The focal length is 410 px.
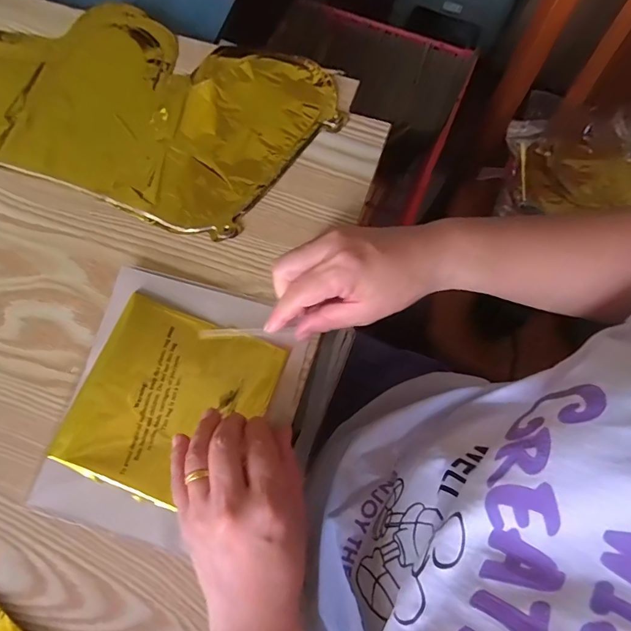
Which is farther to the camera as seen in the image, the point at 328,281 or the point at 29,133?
the point at 29,133

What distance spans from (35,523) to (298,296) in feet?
0.805

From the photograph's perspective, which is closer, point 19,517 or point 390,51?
point 19,517

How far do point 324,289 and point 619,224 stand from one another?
0.216m

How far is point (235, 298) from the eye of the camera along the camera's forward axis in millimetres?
332

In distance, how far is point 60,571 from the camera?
250 mm

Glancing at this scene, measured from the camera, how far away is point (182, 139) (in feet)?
1.250

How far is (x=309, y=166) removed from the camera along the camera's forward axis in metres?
0.395

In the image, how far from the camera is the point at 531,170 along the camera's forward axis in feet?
2.466

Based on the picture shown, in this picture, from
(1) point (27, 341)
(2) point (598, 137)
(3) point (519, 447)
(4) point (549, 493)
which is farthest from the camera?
(2) point (598, 137)

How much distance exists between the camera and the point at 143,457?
0.917 feet

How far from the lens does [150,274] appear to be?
0.332 meters

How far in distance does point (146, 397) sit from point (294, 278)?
0.140 meters

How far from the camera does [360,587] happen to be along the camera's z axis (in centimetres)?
29.8

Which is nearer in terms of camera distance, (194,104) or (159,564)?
(159,564)

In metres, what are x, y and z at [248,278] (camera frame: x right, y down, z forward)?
(-0.059, -0.030, 0.346)

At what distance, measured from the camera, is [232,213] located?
0.361 metres

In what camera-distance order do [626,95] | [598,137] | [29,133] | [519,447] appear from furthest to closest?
[626,95]
[598,137]
[29,133]
[519,447]

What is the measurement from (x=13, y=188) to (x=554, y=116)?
83.6 cm

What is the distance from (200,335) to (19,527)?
0.615ft

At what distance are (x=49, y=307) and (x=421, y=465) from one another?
32.3 centimetres

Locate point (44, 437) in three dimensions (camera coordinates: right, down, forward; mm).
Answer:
(-204, 92, 280)

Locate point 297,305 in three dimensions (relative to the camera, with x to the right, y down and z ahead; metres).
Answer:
(-0.015, -0.006, 0.293)
